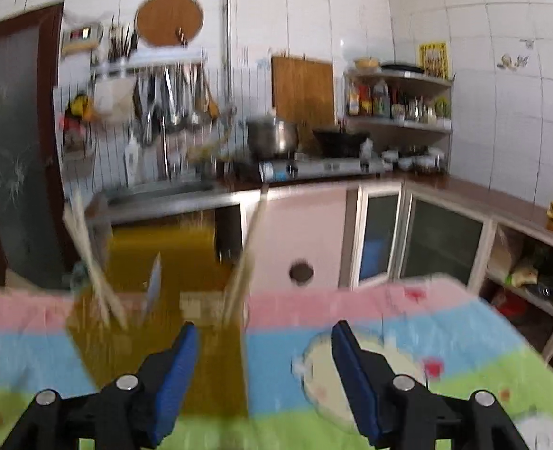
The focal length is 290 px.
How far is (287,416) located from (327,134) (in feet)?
4.568

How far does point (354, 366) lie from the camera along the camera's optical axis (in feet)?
0.280

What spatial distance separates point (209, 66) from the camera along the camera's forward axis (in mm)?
1391

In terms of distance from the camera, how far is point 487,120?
4.546 feet

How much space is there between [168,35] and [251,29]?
48.3cm

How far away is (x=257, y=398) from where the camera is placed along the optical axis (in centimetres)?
25.9

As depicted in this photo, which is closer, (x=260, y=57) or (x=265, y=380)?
(x=265, y=380)

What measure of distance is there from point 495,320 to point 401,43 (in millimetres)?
2257

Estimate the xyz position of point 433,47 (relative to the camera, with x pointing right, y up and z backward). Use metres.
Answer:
(1.116, 1.281, -1.575)

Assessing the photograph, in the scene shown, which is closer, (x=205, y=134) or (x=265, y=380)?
(x=265, y=380)

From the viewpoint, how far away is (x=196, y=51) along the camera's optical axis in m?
1.311

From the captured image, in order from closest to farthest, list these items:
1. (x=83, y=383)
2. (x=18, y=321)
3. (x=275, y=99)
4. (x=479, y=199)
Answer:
(x=83, y=383) < (x=18, y=321) < (x=479, y=199) < (x=275, y=99)

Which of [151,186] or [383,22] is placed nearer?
[151,186]

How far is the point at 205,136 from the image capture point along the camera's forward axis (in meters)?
1.472

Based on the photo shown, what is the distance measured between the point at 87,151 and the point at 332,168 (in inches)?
45.70

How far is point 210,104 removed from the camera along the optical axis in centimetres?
140.5

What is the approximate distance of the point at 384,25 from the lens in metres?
1.799

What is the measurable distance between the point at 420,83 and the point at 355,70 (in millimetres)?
451

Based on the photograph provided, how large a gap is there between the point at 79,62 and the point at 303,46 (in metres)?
1.303

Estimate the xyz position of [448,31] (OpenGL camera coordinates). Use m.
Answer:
(1.186, 1.353, -1.419)

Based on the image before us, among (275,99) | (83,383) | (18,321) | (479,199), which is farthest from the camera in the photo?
(275,99)

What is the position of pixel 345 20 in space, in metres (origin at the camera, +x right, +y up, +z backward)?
(0.499, 1.452, -1.660)

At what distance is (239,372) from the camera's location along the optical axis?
0.211 metres
